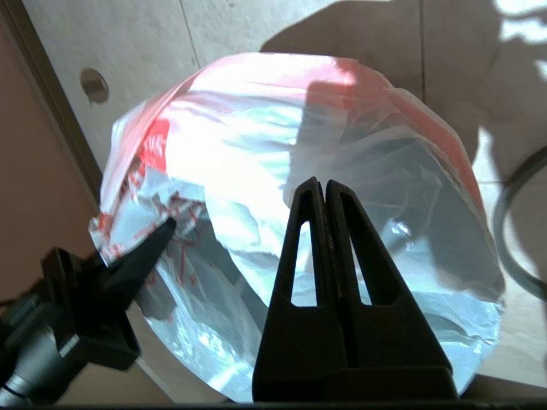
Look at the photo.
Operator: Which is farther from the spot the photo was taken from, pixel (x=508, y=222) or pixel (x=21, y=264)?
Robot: Pixel (x=21, y=264)
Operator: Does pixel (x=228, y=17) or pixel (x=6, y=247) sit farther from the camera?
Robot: Pixel (x=6, y=247)
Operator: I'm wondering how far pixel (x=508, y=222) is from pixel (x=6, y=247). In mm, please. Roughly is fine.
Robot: About 756 mm
